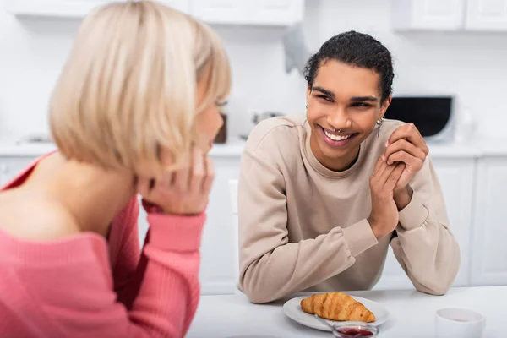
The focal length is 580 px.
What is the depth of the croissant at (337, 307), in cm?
109.1
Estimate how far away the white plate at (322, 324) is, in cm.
110.7
